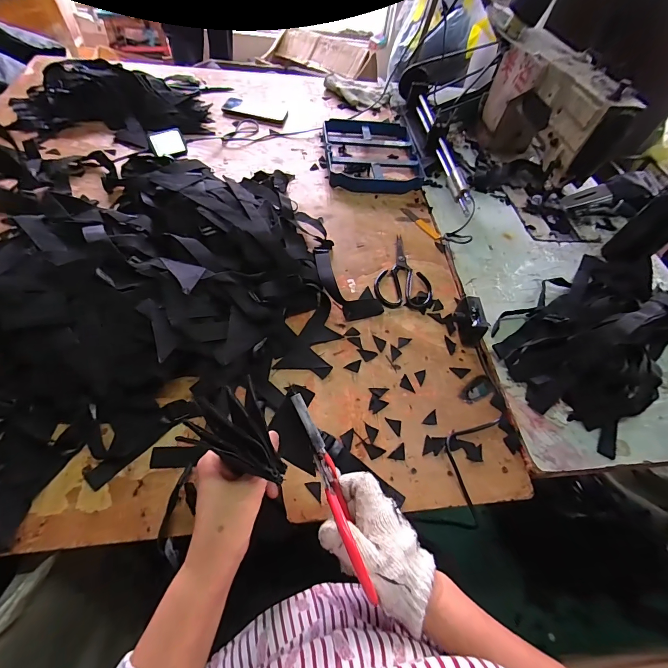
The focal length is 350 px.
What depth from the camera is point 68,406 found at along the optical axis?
436 mm

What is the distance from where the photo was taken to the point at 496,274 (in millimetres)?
679

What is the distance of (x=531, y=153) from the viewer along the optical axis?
907 millimetres

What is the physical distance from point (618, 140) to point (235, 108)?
865mm

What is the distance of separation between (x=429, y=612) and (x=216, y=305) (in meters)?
0.427

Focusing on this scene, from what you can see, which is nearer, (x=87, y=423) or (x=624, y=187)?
(x=87, y=423)

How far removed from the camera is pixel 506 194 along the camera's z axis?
81.7 cm

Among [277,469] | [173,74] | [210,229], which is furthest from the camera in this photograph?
[173,74]

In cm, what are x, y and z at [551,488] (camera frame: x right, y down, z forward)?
(63.3, 45.1, 101.0)

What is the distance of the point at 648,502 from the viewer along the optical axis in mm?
1111

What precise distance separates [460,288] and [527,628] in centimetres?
99.0

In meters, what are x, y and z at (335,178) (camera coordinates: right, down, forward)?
(0.003, -0.345, 0.769)

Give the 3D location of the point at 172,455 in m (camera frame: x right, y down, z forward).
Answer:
(-0.207, 0.156, 0.444)

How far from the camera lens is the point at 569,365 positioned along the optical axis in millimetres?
522

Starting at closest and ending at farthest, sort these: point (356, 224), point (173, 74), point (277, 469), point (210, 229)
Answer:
1. point (277, 469)
2. point (210, 229)
3. point (356, 224)
4. point (173, 74)

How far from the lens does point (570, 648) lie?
3.202 ft

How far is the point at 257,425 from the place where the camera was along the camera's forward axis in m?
0.303

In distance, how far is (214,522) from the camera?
28.3cm

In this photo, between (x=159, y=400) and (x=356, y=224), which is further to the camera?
(x=356, y=224)

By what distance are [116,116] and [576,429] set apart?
1.128 metres

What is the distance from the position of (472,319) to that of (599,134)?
0.440m

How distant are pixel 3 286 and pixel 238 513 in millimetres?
408

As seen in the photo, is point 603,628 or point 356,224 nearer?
point 356,224
